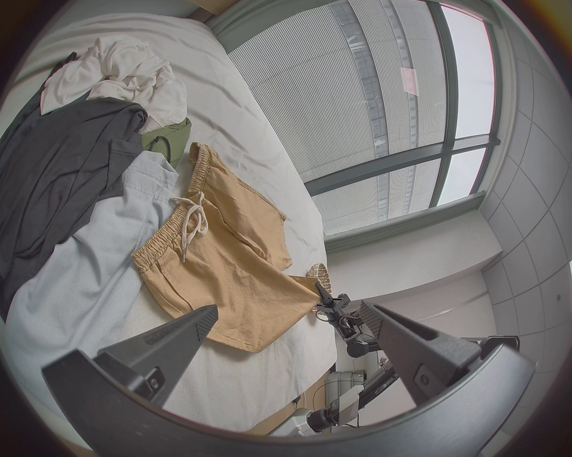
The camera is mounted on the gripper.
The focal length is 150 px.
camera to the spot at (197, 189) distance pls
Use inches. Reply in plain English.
Roughly 10.4in from the viewpoint.
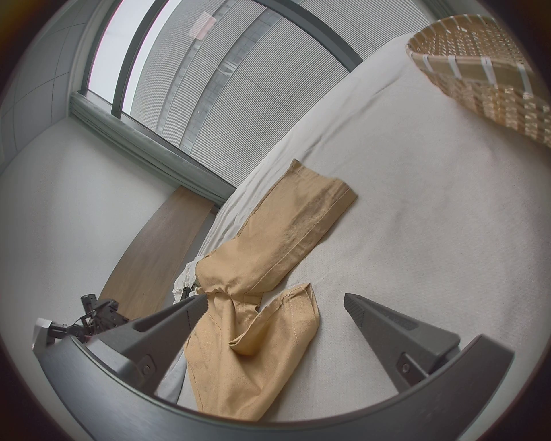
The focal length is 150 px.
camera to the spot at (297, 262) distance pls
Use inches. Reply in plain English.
Roughly 6.9in from the viewpoint.
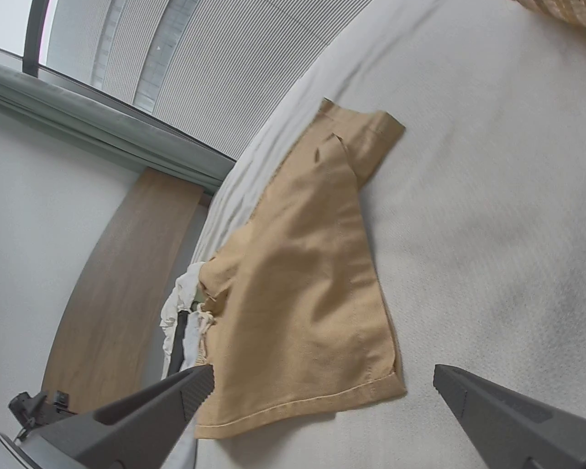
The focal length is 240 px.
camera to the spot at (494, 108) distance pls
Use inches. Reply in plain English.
Roughly 4.6in from the viewpoint.
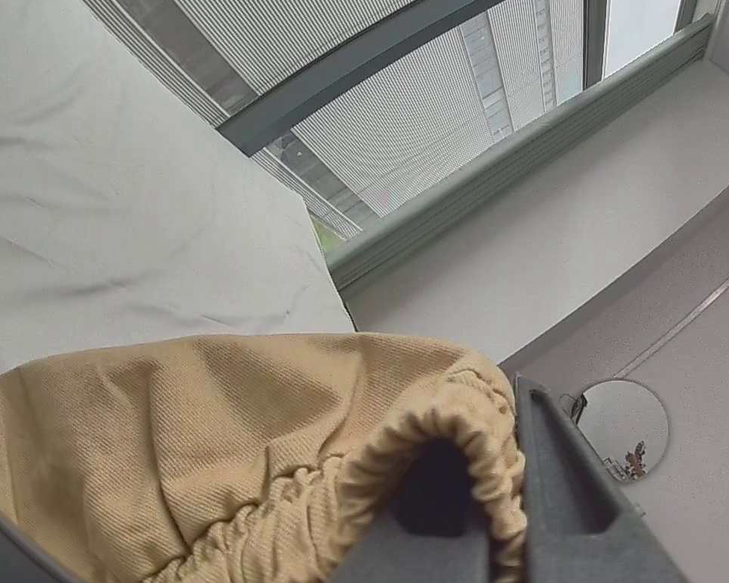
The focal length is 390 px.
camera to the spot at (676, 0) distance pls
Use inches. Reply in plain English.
Roughly 52.5in from the viewpoint.
